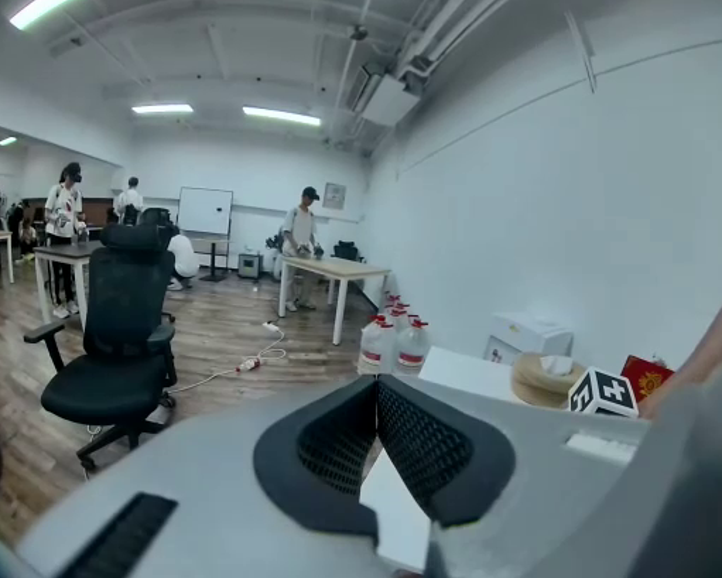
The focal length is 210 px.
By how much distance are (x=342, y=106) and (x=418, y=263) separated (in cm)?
295.9

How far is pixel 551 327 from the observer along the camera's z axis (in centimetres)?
73.5

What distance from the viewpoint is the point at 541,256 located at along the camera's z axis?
92.1cm

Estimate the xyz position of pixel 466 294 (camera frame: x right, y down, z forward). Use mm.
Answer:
(802, 53, 1515)

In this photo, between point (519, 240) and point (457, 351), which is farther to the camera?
point (457, 351)

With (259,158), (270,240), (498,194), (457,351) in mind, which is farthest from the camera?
(259,158)

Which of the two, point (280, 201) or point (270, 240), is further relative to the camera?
point (280, 201)

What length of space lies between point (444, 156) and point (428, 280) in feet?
4.180

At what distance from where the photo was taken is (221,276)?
3.986m

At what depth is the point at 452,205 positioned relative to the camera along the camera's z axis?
1.688 metres

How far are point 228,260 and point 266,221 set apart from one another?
3.956 feet

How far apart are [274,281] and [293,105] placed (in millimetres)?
3403

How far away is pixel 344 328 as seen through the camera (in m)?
2.679

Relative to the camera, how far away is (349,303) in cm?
368.4

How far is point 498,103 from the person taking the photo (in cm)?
107.4

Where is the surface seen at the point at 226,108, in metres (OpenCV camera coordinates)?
(-2.692, -3.376, 2.981)

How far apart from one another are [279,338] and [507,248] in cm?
220.2

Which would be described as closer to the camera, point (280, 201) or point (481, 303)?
point (481, 303)

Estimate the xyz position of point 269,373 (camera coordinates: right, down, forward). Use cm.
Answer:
(-73.7, 68.3, 163.3)

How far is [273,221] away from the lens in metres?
4.361

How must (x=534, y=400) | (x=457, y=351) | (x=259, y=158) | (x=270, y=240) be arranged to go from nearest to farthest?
(x=534, y=400) → (x=457, y=351) → (x=270, y=240) → (x=259, y=158)

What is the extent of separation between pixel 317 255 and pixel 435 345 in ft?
5.968

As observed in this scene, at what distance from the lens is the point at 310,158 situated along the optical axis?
4.129m
